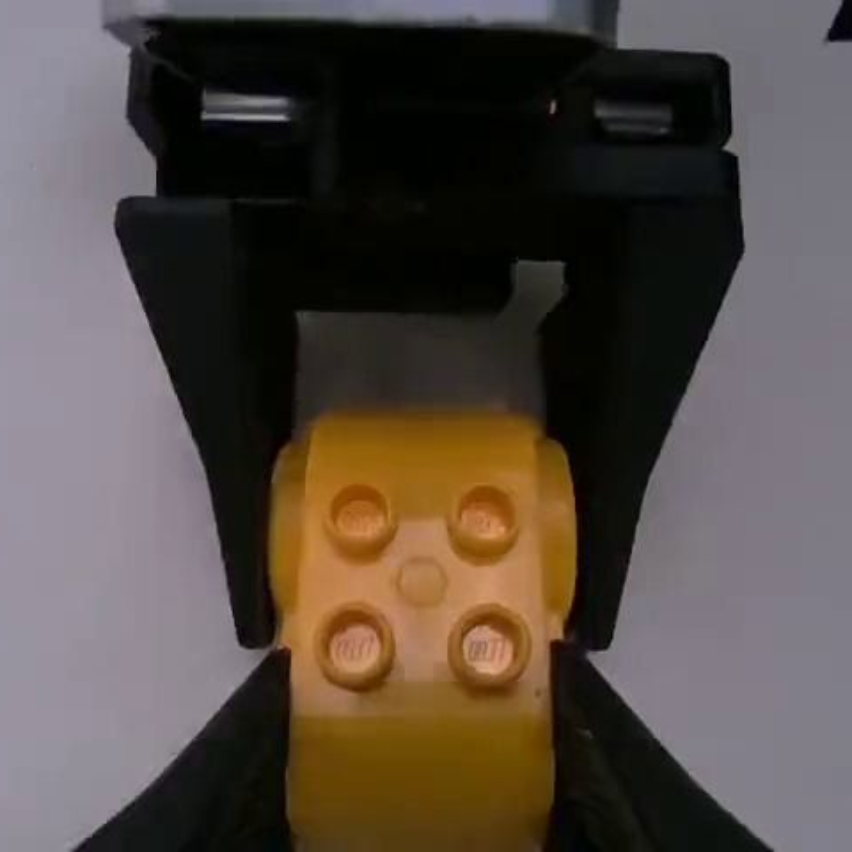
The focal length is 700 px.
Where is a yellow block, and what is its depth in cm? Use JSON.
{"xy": [423, 528], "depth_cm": 9.7}
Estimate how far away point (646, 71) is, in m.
0.108
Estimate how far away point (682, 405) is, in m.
0.168
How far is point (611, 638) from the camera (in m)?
0.128
